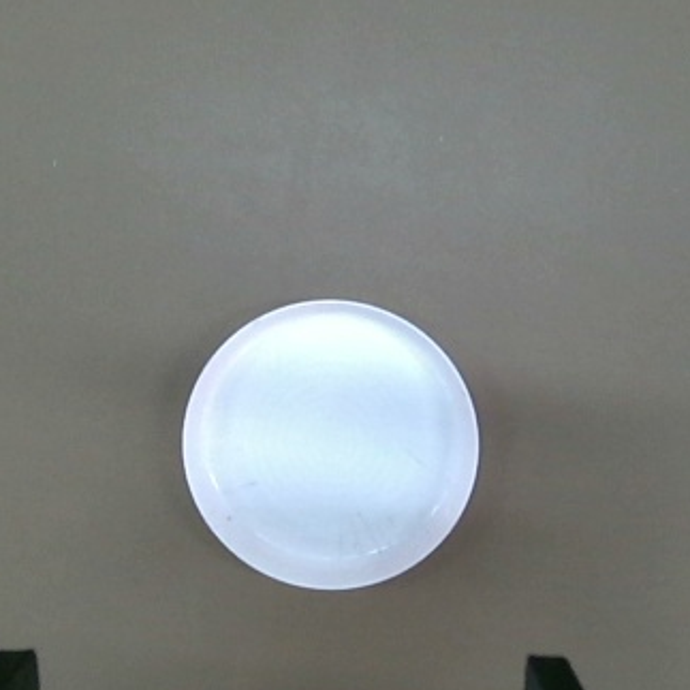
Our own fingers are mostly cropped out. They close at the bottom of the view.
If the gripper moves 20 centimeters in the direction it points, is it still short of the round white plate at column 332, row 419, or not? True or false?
true
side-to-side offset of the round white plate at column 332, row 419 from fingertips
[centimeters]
right by 0.6
